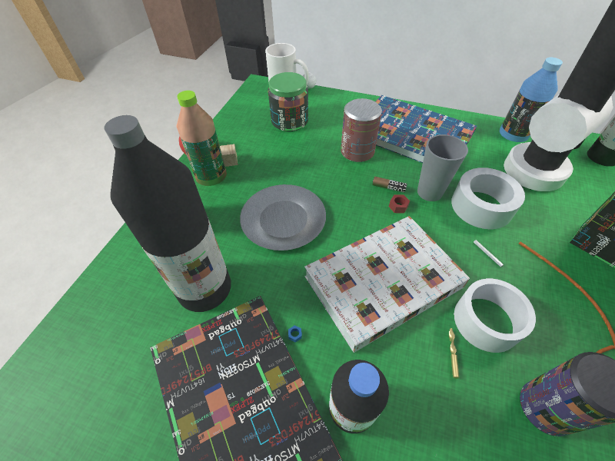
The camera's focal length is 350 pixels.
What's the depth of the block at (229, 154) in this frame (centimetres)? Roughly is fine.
72 centimetres.

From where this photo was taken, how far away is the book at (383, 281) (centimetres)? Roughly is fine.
54 centimetres.

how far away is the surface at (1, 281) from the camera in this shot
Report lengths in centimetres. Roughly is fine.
152 centimetres.

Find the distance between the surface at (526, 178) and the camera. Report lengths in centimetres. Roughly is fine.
68 centimetres.

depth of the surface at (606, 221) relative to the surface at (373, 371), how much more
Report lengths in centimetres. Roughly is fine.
19 centimetres.

